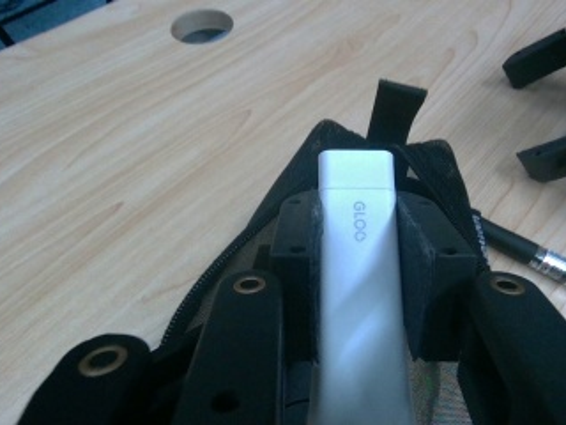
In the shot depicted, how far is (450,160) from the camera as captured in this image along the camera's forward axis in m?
0.139

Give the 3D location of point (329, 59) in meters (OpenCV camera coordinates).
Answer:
(0.035, -0.114, 0.283)

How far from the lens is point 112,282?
0.198 m

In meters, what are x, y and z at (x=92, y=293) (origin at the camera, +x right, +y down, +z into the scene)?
(-0.092, 0.039, 0.196)

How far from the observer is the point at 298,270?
0.255ft

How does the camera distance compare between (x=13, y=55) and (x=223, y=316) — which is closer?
(x=223, y=316)

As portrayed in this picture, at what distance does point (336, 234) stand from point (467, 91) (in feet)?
0.700

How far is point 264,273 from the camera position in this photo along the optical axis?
0.255ft

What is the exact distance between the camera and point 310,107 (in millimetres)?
256

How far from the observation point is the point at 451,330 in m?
0.076

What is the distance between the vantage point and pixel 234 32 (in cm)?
30.8

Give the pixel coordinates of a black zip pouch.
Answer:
[315, 144]

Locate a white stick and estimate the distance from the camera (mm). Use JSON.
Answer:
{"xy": [358, 266], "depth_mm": 96}

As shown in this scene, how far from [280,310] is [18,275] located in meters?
0.190

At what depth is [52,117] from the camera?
10.54 inches

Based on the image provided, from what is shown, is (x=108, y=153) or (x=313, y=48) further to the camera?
(x=313, y=48)

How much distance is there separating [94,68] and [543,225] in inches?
12.46

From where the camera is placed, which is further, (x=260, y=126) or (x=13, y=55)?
(x=13, y=55)

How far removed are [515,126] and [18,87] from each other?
341 mm
